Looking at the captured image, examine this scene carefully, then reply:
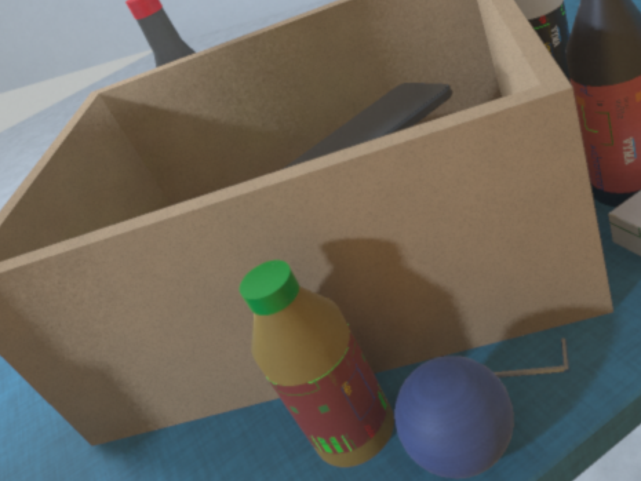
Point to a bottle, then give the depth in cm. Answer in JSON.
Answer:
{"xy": [615, 84], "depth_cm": 42.3}

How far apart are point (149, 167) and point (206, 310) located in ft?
1.04

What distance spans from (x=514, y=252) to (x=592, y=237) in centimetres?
4.7

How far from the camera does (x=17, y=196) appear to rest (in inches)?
19.97

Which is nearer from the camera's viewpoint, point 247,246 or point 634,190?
point 247,246

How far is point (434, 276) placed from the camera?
0.40 metres

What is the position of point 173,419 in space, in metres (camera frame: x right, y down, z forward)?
(-0.110, 0.134, 0.496)

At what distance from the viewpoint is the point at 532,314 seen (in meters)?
0.42

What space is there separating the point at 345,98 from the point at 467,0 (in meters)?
0.15

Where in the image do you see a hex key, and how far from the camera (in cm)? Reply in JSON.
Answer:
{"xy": [542, 370], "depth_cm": 40.1}

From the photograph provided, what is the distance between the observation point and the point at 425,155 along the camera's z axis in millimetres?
350

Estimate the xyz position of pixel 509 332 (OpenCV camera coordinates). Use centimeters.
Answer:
(12.8, 6.2, 43.1)

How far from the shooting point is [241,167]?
2.278 ft

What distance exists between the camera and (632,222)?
0.43m

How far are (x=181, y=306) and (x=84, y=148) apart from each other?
249mm

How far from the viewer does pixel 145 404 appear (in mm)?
486

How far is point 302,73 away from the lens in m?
0.63

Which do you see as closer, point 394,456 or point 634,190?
point 394,456
